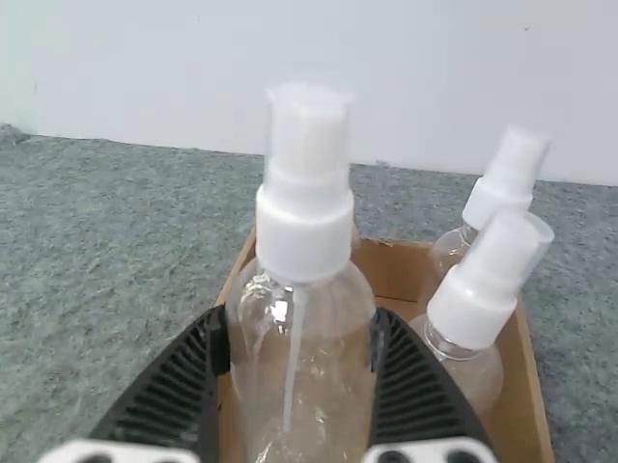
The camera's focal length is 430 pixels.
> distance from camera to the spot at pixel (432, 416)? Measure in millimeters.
90mm from the camera.
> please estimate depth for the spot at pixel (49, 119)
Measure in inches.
The depth is 18.7in.
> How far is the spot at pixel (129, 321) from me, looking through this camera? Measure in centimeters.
Close to 27.5cm.
